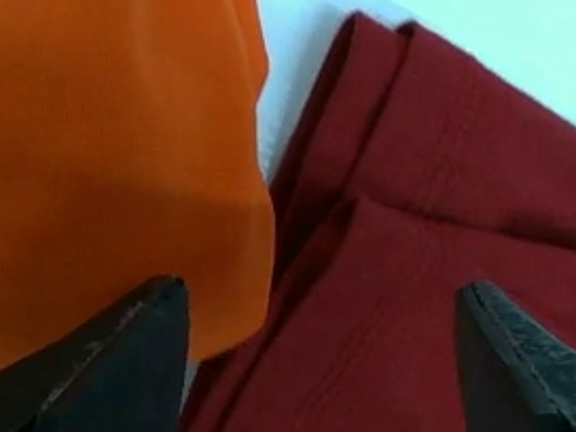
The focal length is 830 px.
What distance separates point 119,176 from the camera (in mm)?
140

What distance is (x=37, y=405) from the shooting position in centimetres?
9.1

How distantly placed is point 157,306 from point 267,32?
0.320 ft

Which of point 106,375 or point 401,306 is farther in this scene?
point 401,306

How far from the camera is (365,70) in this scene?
0.680 feet

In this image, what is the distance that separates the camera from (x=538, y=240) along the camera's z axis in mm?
228

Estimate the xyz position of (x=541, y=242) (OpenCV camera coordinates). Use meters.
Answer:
(0.071, 0.007, 0.227)

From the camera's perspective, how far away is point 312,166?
207 millimetres

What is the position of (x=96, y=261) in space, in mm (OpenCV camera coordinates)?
(-32, 8, 144)

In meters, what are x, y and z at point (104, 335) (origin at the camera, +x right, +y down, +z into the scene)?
(-0.025, 0.016, 0.114)

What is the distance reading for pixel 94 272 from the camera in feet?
0.48

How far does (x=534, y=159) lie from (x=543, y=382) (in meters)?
0.14

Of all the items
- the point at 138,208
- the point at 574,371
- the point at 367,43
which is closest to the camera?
the point at 574,371

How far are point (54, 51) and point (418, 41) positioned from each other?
0.11 metres

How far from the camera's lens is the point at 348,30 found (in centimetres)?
21.1

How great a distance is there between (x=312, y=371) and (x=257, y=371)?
0.046ft

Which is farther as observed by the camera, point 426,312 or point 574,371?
point 426,312

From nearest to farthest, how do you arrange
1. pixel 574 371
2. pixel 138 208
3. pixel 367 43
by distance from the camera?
1. pixel 574 371
2. pixel 138 208
3. pixel 367 43

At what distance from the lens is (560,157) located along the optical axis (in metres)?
0.23

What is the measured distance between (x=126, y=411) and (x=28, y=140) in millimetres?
46

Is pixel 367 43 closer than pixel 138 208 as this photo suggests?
No

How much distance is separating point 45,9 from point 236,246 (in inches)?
2.21

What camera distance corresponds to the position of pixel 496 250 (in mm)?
219
